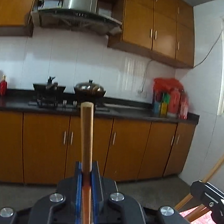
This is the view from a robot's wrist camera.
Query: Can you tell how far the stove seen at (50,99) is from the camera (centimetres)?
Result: approximately 137.4 centimetres
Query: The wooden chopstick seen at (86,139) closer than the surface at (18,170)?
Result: yes
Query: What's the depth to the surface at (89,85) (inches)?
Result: approximately 58.4 inches
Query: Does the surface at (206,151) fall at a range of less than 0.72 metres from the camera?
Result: no
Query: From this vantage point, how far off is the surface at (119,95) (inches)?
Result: approximately 78.4 inches
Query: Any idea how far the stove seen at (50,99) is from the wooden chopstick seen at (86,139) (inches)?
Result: approximately 55.0 inches
